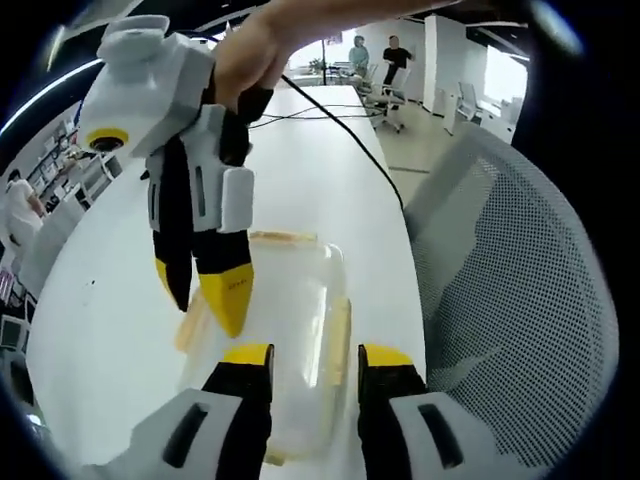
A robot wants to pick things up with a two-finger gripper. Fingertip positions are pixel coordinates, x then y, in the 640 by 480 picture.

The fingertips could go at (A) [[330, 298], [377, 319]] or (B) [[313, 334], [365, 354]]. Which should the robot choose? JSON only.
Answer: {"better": "B", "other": "slips"}

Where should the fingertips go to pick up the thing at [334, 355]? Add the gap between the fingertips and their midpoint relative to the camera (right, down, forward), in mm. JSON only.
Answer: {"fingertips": [[319, 338], [361, 339]], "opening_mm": 39, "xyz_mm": [23, 87, 187]}

